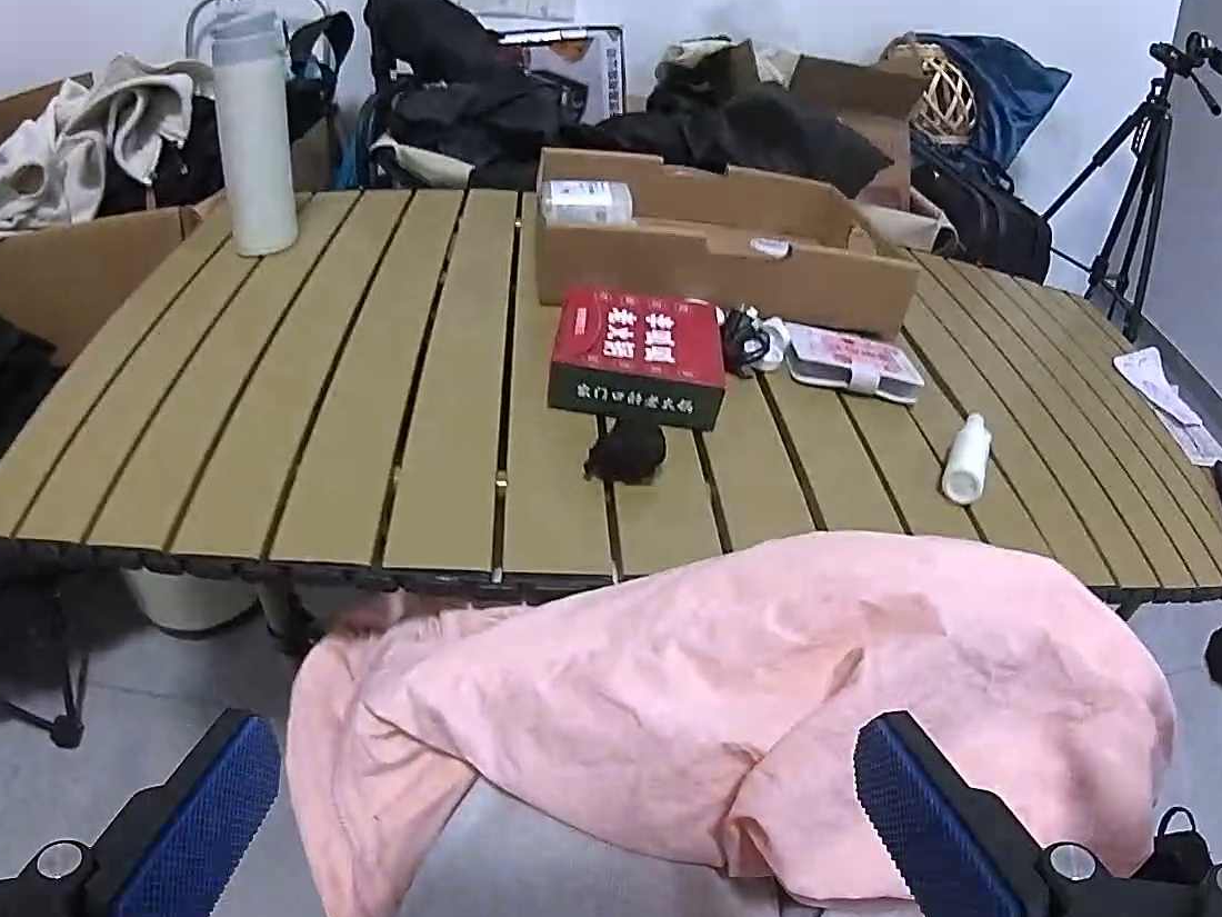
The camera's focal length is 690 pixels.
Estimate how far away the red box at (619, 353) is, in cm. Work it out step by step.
Actual size ~ 10.4 cm
Edges: (554, 343), (724, 370)
Size in the image = sqrt((724 - 554)**2 + (370 - 343)**2) = 172 px
Distance from the camera = focal length * actual size / size in the image = 690 * 10.4 / 172 = 41.7 cm
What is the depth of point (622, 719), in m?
0.232
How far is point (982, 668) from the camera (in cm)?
19.1
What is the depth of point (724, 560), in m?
0.268
